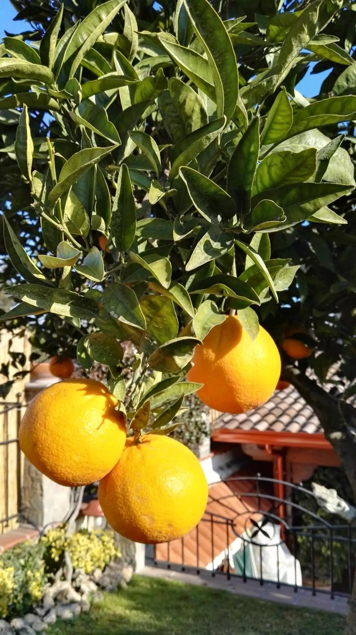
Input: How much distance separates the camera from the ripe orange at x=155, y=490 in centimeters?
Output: 57.4 cm
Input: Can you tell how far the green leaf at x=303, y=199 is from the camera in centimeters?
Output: 52.5 cm
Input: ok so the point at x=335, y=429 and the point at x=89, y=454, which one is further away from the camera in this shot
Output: The point at x=335, y=429
